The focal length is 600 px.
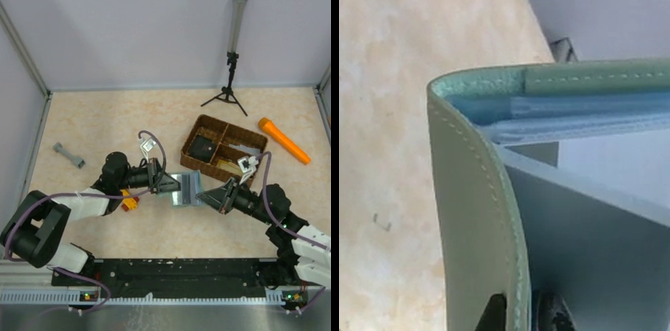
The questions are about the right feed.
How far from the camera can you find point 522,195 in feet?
0.42

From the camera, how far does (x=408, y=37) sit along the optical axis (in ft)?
1.42

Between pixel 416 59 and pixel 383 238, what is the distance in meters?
0.14

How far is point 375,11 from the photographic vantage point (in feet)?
1.32

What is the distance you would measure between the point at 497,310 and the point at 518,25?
1.779ft

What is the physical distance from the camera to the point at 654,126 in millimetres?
144

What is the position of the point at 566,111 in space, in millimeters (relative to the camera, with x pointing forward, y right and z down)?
(144, 15, -13)

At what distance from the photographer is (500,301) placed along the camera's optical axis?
0.13 m

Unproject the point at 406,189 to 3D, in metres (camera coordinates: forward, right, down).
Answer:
(0.386, -0.062, 0.016)

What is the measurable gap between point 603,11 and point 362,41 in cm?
42.7

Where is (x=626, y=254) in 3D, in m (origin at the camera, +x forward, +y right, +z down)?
(0.125, 0.026, 0.019)

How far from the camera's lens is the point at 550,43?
0.78 metres

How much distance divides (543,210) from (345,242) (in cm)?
21.9

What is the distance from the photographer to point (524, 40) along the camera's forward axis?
0.64 metres

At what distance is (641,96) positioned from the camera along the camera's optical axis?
0.472 feet

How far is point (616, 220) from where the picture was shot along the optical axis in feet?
0.40
